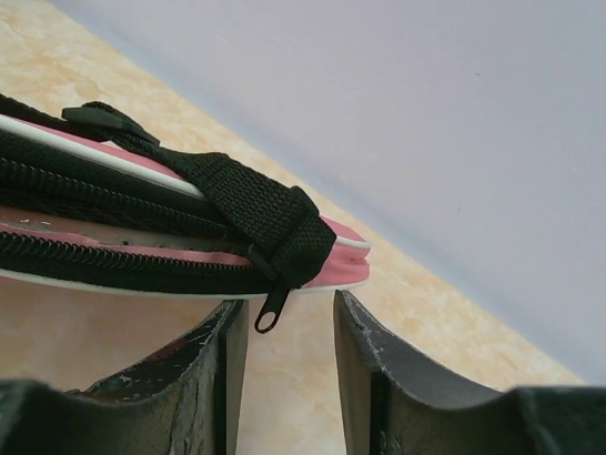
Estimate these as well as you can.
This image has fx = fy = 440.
Estimate how far from the lens the spot at pixel (265, 229) is. Measure in inches.
5.3 in
Tell me: the spot at pixel (72, 103) or the spot at pixel (219, 435), which is nearer the camera?
the spot at pixel (219, 435)
What distance separates the spot at pixel (135, 337) from the camera? Measure in inches.
10.0 in
What's the range from the camera to the spot at pixel (149, 376)? Measure in inches.
3.1 in
distance from camera to the spot at pixel (384, 154)? Measure in inches.
16.2 in
What's the z-distance of the spot at pixel (192, 148) from the camera? Measure in inches.
16.0 in
